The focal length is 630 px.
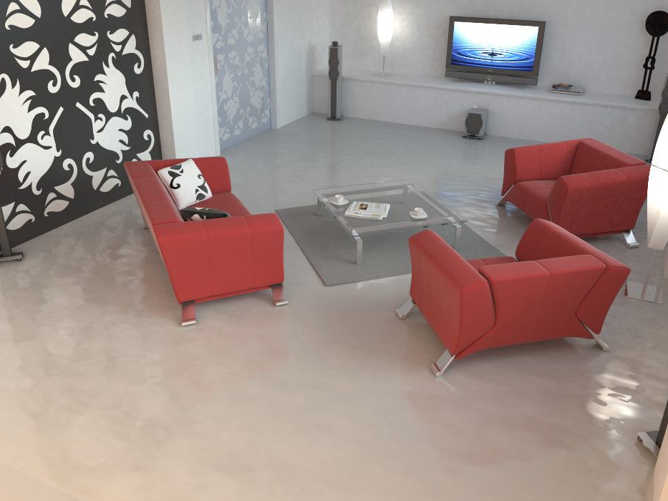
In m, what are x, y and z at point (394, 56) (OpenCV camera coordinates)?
(0.96, -3.08, 10.05)

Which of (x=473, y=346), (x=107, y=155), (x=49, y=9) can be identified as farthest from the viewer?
(x=107, y=155)

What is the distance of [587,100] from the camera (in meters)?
8.44

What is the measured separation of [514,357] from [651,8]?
6285mm

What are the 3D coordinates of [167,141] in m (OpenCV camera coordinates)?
(-1.88, -1.23, 7.18)

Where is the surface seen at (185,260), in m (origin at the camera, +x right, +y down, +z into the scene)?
(-1.05, 0.07, 4.50)

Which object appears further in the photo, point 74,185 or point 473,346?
point 74,185

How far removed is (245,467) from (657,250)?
4.34 metres

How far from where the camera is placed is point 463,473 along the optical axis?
3351 mm

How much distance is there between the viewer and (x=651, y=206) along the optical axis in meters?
4.78

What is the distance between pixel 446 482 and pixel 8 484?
2.24 meters

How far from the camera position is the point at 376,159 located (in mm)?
8170

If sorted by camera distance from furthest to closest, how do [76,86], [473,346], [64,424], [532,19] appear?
[532,19] > [76,86] > [473,346] > [64,424]

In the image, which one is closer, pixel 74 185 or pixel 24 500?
pixel 24 500

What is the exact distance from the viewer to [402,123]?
980 cm

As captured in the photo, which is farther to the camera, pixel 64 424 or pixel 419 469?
pixel 64 424

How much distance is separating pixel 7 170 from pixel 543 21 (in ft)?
22.9

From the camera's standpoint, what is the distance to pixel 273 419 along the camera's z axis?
3.72 m

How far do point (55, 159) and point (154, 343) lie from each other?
101 inches

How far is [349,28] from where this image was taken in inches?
402

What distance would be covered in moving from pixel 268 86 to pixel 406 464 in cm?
690

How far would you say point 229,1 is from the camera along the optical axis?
7.98 metres

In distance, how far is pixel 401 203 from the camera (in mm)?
5997
